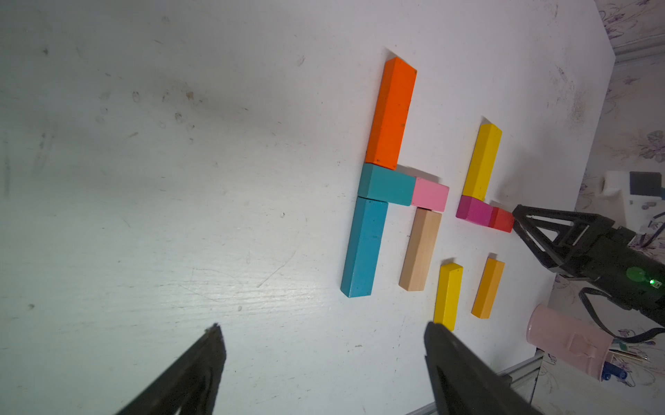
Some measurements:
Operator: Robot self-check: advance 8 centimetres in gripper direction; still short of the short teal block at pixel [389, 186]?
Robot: yes
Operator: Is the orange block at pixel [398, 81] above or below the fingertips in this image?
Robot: above
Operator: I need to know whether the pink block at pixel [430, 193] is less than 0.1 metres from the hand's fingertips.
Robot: no
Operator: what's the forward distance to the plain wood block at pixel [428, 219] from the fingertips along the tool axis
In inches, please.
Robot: about 6.4 inches
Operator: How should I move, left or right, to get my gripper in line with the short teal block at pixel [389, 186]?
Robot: right
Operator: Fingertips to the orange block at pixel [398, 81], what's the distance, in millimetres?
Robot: about 201 millimetres
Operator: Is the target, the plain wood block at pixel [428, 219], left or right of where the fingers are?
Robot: right
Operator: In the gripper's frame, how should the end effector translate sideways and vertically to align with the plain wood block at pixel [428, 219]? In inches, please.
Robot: right by 4.4 inches and down by 1.7 inches
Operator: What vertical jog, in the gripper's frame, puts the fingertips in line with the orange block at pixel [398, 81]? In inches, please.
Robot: up by 3.4 inches
